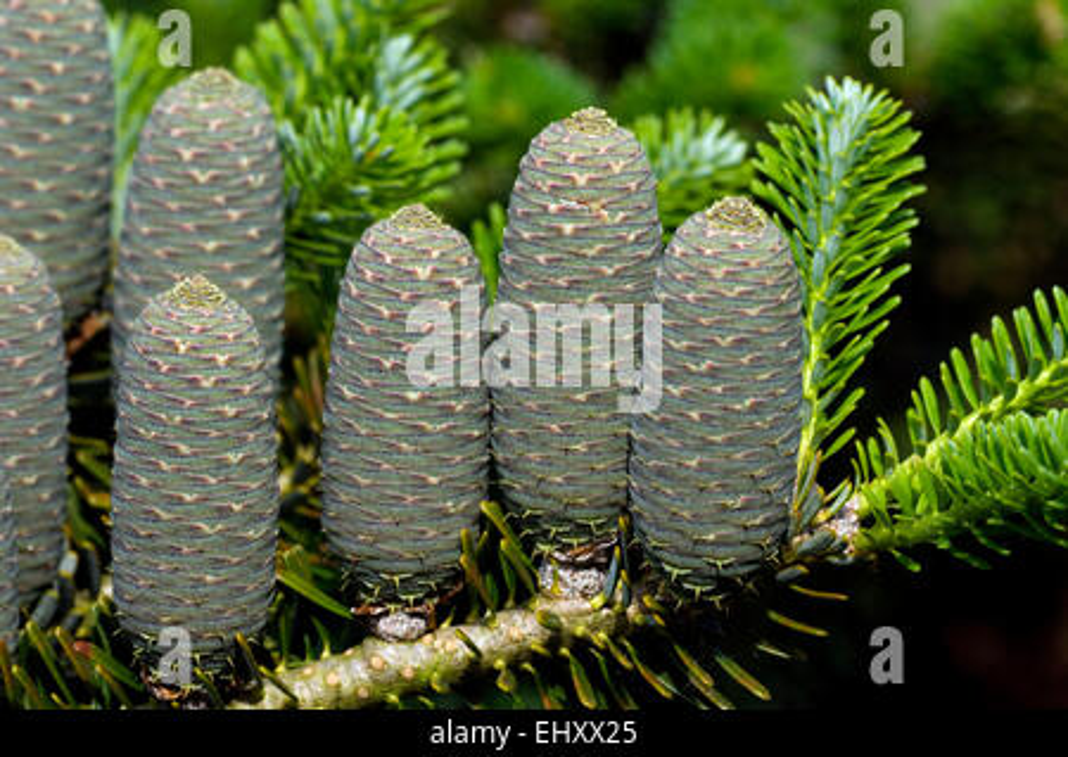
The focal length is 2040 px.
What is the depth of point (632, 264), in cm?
29.0
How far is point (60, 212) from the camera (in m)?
0.330
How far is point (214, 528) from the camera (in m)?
0.288
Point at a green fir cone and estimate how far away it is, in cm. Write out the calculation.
Position in the image: (575, 266)
Endpoints: (556, 546), (589, 110)
Span in the image = sqrt((589 - 556)^2 + (546 - 110)^2) = 437 px
Actual span: about 6.2 cm
Distance = focal length * actual span / span in the image = 2040 * 6.2 / 437 = 28.9 cm
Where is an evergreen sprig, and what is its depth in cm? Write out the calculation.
Position in the image: (843, 236)
Endpoints: (805, 478), (848, 79)
Span in the image = sqrt((848 - 805)^2 + (478 - 79)^2) = 401 px
Actual span: about 6.3 cm
Distance = focal length * actual span / span in the image = 2040 * 6.3 / 401 = 32.0 cm
